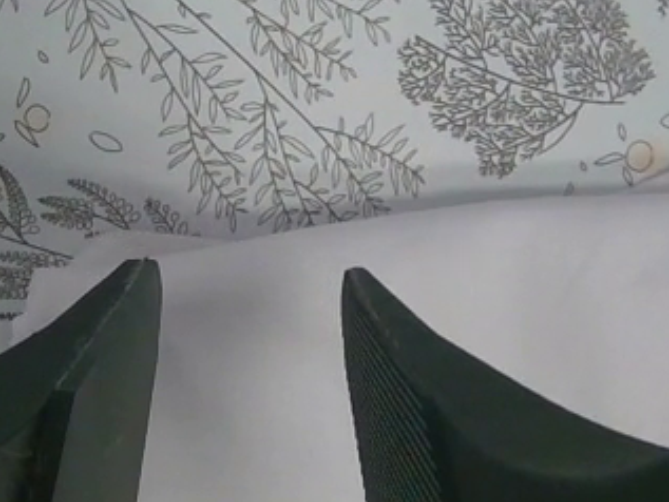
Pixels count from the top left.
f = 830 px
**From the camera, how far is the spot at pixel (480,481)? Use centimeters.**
6.3

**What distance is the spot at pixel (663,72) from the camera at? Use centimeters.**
23.7

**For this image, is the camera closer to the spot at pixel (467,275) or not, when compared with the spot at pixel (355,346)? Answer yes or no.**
no

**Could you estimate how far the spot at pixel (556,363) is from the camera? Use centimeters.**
23.1

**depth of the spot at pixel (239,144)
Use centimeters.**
19.9

